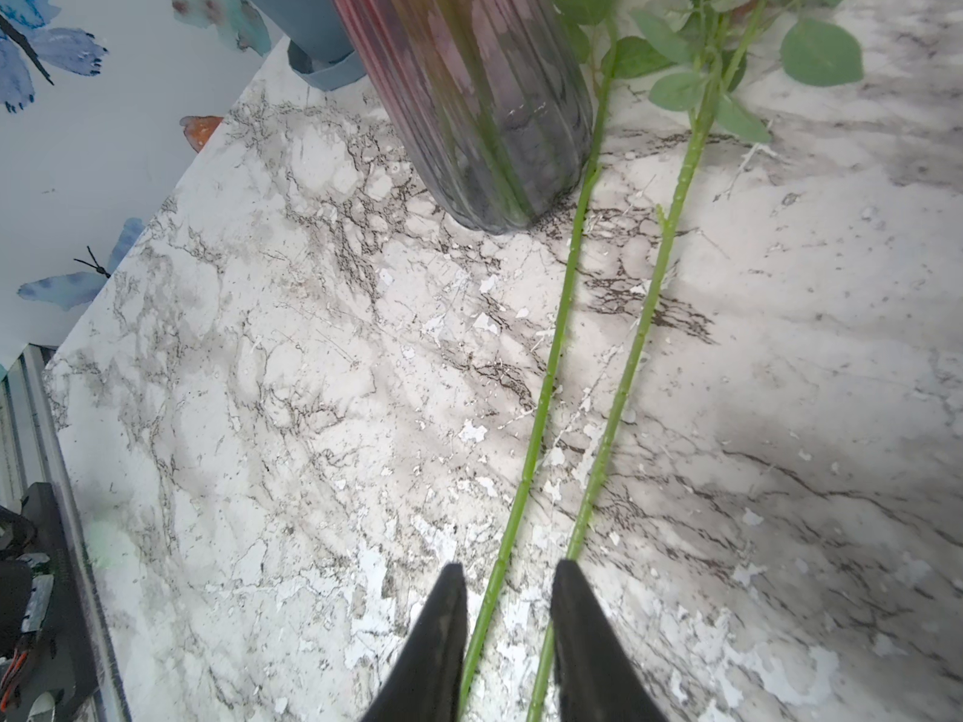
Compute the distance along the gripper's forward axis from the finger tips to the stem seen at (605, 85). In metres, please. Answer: 0.228 m
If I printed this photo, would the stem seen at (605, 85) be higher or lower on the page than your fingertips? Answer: higher
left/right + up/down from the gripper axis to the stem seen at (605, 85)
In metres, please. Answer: 0.063 m right, then 0.115 m up
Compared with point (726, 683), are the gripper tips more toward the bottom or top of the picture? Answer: top
